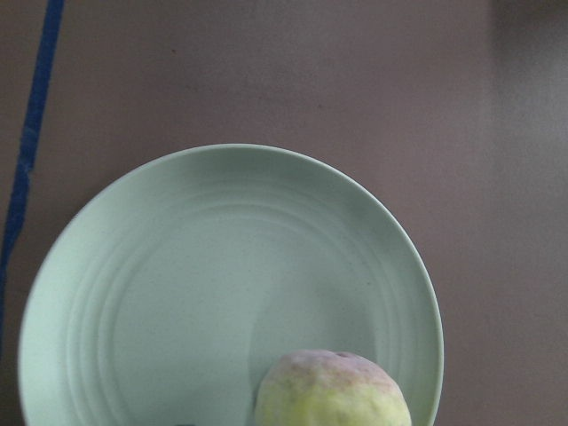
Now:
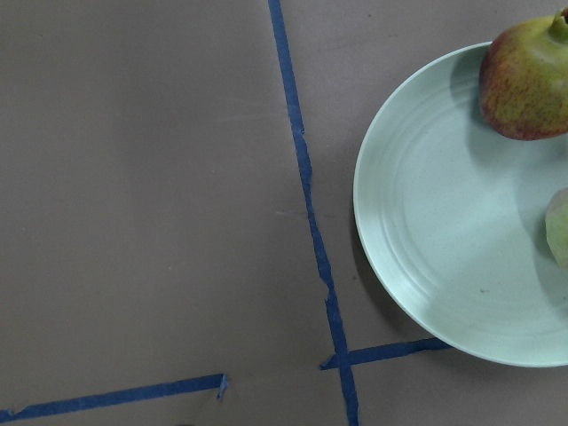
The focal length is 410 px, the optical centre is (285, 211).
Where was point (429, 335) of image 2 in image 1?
out of view
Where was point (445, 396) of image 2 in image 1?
out of view
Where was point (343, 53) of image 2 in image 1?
[124, 86]
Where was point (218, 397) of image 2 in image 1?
out of view
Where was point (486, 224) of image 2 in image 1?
[207, 363]
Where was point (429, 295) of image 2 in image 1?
out of view
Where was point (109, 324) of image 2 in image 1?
out of view
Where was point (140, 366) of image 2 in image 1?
out of view
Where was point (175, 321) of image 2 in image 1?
out of view
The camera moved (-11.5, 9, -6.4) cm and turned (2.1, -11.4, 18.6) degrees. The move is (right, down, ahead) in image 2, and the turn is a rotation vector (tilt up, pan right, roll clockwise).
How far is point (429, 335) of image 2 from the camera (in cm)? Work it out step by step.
Same point in image 1: out of view, so can't triangulate
Depth: about 30.3 cm
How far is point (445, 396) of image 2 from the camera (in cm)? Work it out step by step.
Same point in image 1: out of view, so can't triangulate
Depth: about 29.6 cm
